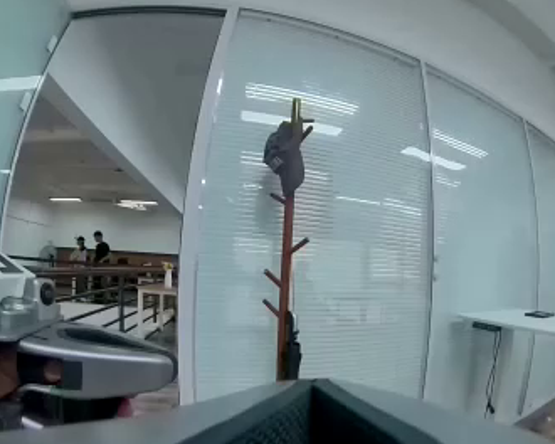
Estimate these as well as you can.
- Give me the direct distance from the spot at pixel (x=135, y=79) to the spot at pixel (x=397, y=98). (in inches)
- 118.0 inches
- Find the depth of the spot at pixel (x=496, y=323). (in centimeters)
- 82.1 centimeters
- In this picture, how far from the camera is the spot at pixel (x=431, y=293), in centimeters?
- 104.0 centimeters
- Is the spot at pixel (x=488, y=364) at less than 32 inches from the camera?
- No
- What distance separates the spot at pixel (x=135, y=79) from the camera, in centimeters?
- 277.5 centimeters
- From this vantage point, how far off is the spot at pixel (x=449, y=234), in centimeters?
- 110.8 centimeters
